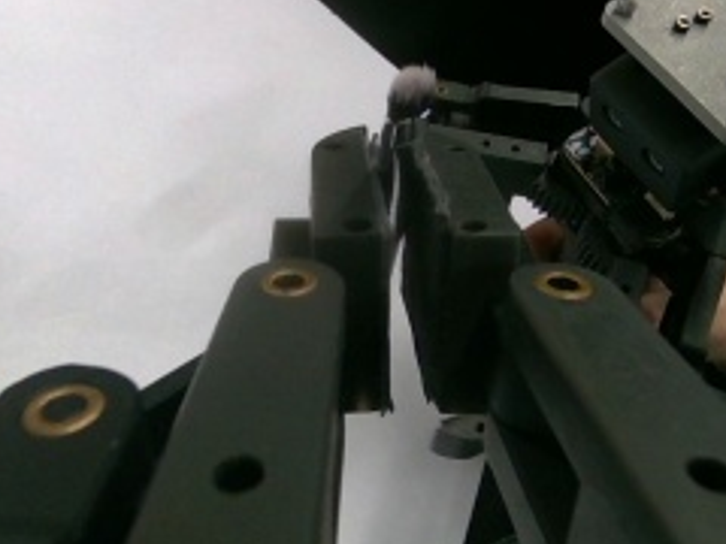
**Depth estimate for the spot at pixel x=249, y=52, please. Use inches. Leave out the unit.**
16.7

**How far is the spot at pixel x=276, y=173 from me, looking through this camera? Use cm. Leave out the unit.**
36.3

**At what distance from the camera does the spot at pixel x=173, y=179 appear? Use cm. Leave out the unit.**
31.1

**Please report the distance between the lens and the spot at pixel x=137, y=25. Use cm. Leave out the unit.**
37.0

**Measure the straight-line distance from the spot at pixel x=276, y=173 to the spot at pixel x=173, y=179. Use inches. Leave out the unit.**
2.7

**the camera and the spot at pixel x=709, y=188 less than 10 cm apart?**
no

